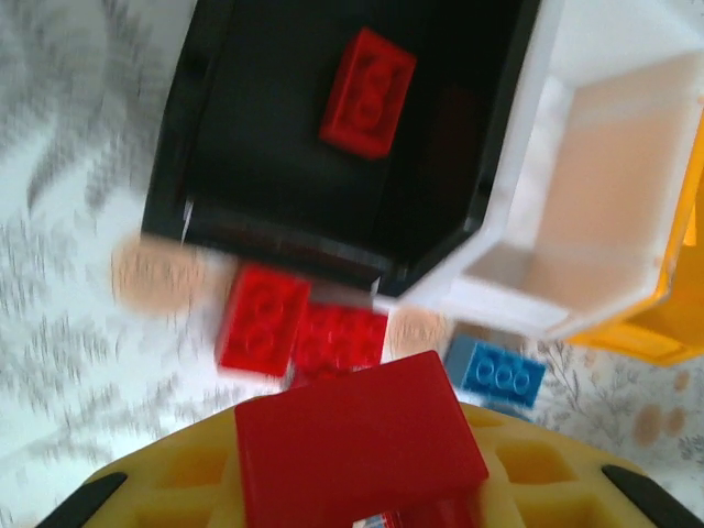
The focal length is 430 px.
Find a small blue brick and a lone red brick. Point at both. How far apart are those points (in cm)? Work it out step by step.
Small blue brick: at (501, 374), depth ≈ 26.7 cm
Lone red brick: at (369, 77), depth ≈ 20.5 cm
Difference across the image ≈ 17.9 cm
Depth difference = 26.7 - 20.5 = 6.2 cm
Total distance = √(difference across the image² + depth difference²) = √(17.9² + 6.2²) = 18.9 cm
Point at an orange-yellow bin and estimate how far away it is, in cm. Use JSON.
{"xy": [660, 330], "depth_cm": 30.6}
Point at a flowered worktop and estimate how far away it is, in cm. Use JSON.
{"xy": [66, 363], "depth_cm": 18.6}
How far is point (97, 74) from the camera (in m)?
0.179
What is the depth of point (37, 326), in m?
0.180
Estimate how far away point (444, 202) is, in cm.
18.3
